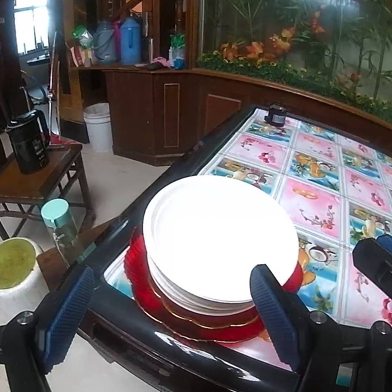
(1) Is the mint green lid at pixel (55, 210) or is the black kettle at pixel (28, 142) the farther one from the camera?
Solution: Comparing how far the mint green lid at pixel (55, 210) and the black kettle at pixel (28, 142) are from the camera, the farther is the black kettle.
(2) The mint green lid at pixel (55, 210) and the black kettle at pixel (28, 142): distance?
Solution: A string stretched from the mint green lid at pixel (55, 210) to the black kettle at pixel (28, 142) would measure 59.8 cm.
(3) I need to know: is the table at pixel (376, 186) over 30 cm from the camera? True or false?
Solution: true
(4) Which one is farther, camera-wise: the wooden chair at pixel (30, 186) or the surface at (53, 284)?
Solution: Measured from the camera, the farther of the wooden chair at pixel (30, 186) and the surface at (53, 284) is the wooden chair at pixel (30, 186).
(5) Of the surface at (208, 228) and the surface at (15, 71), which one is farther from the camera?
Solution: Between the surface at (15, 71) and the surface at (208, 228), the greater distance from the camera belongs to the surface at (15, 71).
